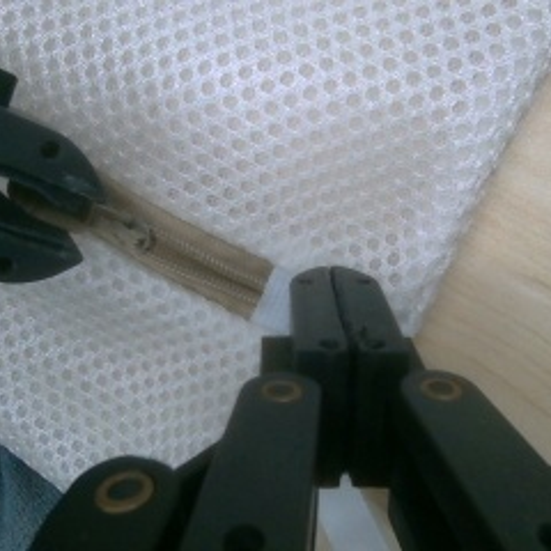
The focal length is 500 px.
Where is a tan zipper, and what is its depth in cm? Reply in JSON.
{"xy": [184, 253], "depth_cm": 11.9}
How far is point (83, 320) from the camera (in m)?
0.13
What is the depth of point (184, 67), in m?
0.12
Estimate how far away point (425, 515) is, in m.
0.06
